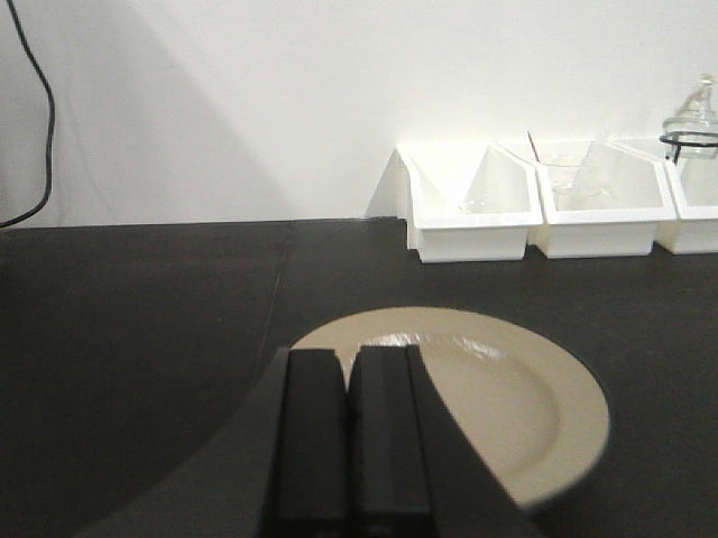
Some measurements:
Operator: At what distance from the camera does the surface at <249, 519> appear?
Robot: 2.6 in.
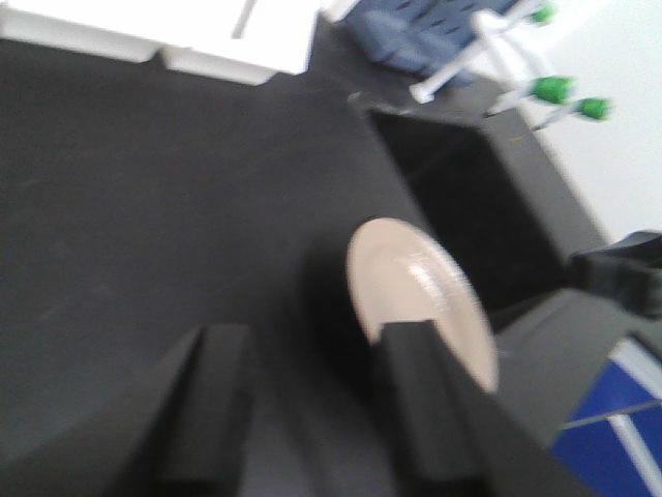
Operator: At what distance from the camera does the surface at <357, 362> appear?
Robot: 19.4 in.
